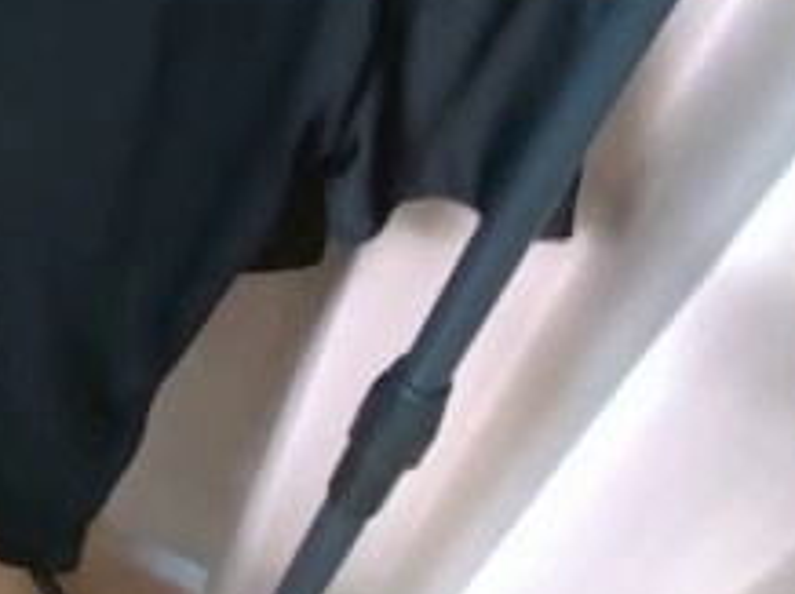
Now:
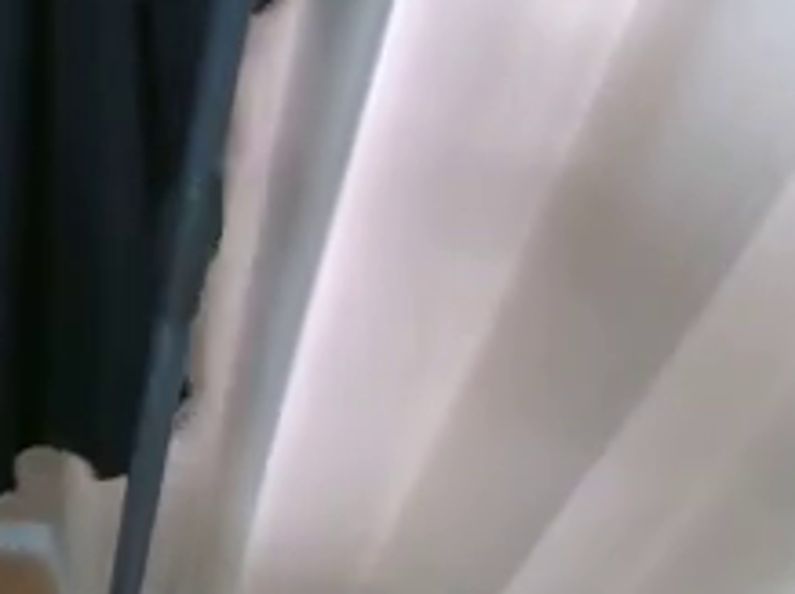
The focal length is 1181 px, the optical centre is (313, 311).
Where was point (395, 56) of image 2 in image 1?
[718, 287]
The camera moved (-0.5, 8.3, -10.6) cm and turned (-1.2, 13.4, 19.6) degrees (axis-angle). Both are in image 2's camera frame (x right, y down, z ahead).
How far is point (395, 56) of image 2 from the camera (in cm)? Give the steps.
Same point in image 1: (718, 287)
Lens distortion: small
With the camera's turn undone = (718, 287) rotated by (1.2, -13.4, -19.6) degrees = (399, 182)
Disparity in y = 182 - 56 = 126 px
Pixels from centre = 182 - 311 = -129 px
Depth = (focal length * move down - pixels from centre * move ahead) / disparity = (1181 * 8.3 - (-129) * (-10.6)) / 126 = (9802.3 - 1367.4) / 126 = 8434.9 / 126 = 66.9 cm
